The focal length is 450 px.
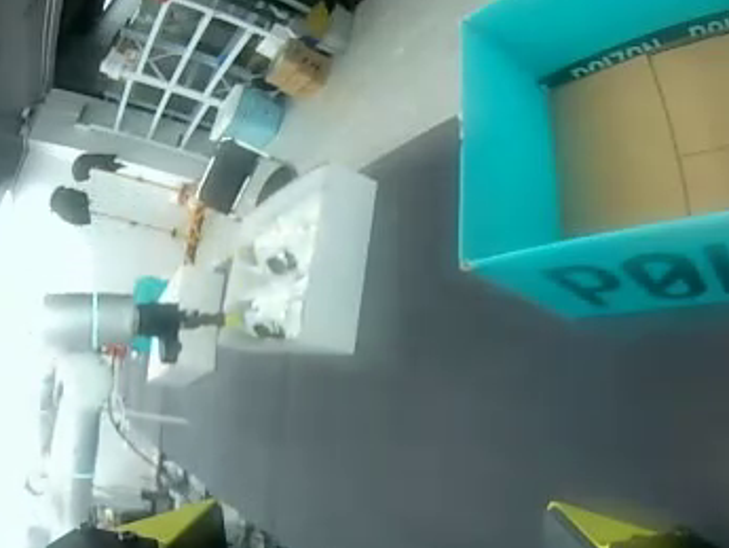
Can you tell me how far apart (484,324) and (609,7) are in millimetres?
376

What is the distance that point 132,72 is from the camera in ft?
11.25

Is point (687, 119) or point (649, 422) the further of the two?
point (687, 119)

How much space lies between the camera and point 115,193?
14.156ft

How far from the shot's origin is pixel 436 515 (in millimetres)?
455

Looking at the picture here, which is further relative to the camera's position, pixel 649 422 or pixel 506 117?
pixel 506 117

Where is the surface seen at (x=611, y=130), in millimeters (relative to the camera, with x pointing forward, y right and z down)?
(396, 250, -159)

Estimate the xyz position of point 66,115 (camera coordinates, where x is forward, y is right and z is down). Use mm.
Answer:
(4111, -3423, -1976)

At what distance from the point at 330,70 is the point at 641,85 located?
10.496ft

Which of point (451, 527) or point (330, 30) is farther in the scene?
point (330, 30)

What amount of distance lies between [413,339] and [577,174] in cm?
29.2

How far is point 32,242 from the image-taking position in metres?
3.73

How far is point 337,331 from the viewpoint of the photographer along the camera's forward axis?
0.65 m

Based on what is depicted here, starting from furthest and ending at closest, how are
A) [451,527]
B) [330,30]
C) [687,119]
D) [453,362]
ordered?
1. [330,30]
2. [453,362]
3. [451,527]
4. [687,119]

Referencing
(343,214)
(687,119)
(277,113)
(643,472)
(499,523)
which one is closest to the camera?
(643,472)

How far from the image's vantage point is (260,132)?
369.3 centimetres

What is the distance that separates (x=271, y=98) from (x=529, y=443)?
397.4cm

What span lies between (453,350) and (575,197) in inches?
8.85

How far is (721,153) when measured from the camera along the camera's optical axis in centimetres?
29.5

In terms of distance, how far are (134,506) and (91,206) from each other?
3071 millimetres

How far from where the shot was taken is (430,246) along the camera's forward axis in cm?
59.5

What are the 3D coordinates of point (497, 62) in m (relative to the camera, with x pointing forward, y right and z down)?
(0.420, 0.134, -0.228)

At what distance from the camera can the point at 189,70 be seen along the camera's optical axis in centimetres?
389.3
